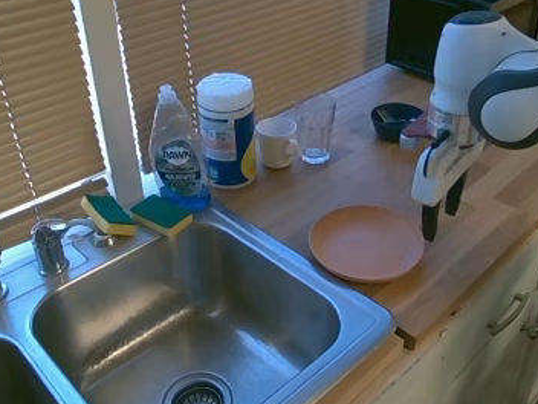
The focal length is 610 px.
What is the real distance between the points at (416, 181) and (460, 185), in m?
0.158
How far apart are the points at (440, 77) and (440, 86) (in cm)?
1.4
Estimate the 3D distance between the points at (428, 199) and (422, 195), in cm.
1.1
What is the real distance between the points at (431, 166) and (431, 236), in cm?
15.7
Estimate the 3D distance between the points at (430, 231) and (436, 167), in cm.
14.8
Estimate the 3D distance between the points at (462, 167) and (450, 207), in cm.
11.0
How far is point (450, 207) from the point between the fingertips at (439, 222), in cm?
4.1
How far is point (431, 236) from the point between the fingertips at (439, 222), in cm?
4.9
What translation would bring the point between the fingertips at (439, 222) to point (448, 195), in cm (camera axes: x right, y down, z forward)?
1.9, -4.3, 1.6
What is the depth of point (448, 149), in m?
0.863
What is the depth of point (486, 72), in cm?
81.6
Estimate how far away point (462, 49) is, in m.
0.806
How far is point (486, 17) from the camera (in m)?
0.801
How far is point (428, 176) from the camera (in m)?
0.851
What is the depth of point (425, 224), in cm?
94.5
